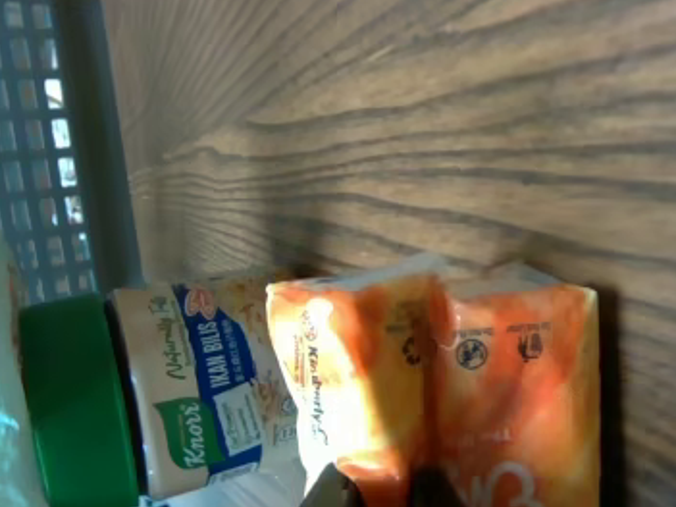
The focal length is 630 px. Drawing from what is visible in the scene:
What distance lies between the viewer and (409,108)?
5.35 inches

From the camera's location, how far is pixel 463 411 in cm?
8.9

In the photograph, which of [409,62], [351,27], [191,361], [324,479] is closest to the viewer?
[324,479]

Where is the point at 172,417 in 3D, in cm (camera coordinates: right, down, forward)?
(-4.5, 4.5, 17.4)

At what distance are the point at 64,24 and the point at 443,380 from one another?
0.630 m

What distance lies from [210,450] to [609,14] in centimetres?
15.1

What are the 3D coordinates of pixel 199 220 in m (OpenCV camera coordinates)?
(-0.076, -0.018, 0.356)

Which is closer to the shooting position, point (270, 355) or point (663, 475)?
point (663, 475)

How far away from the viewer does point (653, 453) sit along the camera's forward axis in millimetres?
87

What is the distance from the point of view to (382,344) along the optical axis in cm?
8.8

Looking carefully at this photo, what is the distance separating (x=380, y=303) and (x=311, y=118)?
110 millimetres

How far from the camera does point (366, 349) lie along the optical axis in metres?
0.086

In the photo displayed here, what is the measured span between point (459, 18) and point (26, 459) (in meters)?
0.147

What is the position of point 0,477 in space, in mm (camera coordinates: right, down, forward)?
(-83, 55, 160)

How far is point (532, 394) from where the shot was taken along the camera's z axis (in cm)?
8.8

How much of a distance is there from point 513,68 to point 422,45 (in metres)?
0.029

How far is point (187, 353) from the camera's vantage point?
17.9 cm

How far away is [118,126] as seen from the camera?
0.640 metres

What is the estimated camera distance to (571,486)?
89mm

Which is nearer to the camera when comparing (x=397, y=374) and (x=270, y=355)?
(x=397, y=374)

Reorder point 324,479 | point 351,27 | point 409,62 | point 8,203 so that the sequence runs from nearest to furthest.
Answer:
point 324,479
point 409,62
point 351,27
point 8,203

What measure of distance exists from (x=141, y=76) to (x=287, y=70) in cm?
30.9
